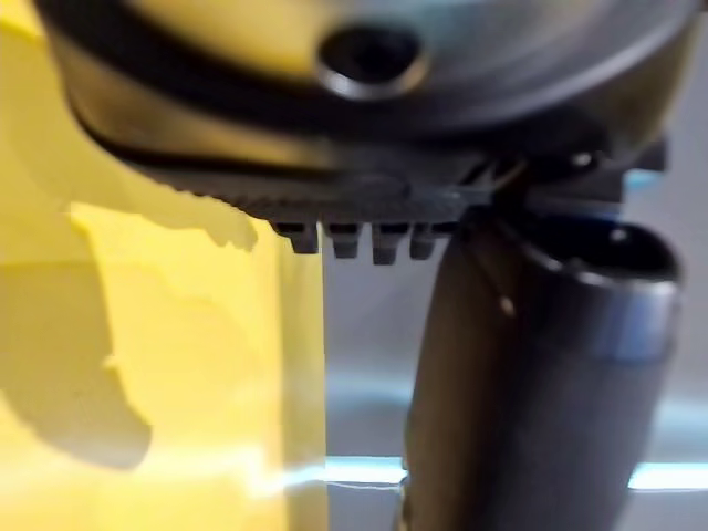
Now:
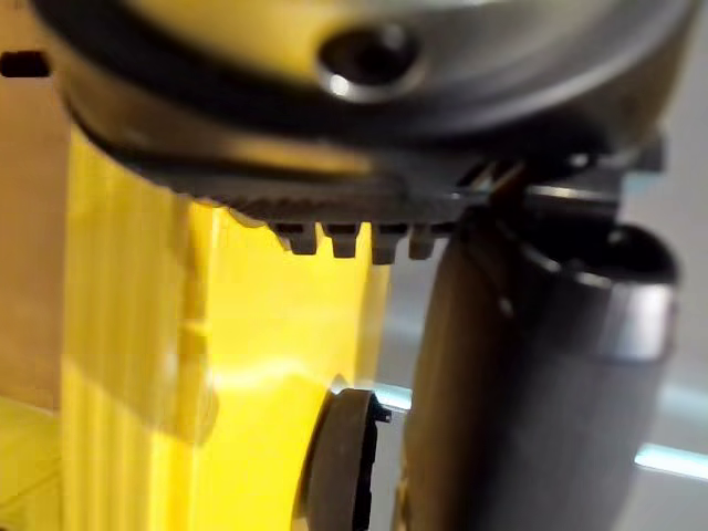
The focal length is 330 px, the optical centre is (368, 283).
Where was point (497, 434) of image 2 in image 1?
on the gripper
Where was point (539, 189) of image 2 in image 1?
moved
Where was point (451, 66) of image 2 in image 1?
moved
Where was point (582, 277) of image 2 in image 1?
on the gripper
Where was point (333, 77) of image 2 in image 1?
moved
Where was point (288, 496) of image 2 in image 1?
out of view
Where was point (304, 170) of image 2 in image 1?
on the gripper
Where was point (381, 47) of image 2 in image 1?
on the gripper
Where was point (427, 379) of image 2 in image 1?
on the gripper
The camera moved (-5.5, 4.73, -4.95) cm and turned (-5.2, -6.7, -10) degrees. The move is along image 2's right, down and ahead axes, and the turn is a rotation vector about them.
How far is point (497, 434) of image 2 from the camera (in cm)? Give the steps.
In image 1: it moves with the camera, so can't triangulate
Depth by eye ≈ 5.5 cm
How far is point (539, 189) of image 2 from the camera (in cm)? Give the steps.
In image 1: it moved, so can't triangulate
Depth by eye ≈ 5.1 cm
